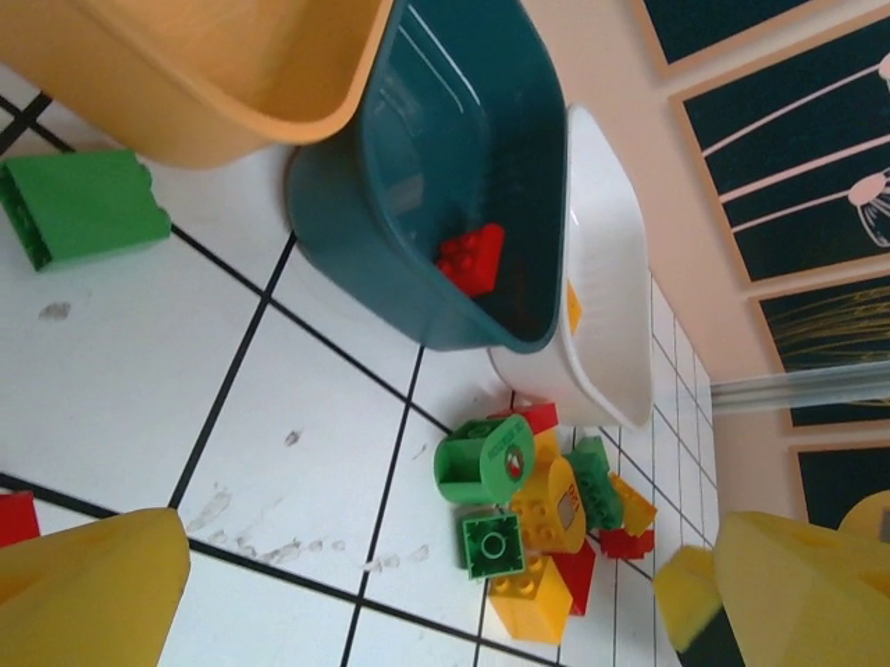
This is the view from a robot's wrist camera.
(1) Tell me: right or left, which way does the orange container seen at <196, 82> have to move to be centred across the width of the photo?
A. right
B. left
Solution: A.
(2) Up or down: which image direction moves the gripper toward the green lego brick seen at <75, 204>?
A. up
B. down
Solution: A.
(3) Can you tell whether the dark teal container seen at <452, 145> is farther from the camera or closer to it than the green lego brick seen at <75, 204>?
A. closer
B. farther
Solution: B.
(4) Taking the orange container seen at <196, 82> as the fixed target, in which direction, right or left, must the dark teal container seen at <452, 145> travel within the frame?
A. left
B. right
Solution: A.
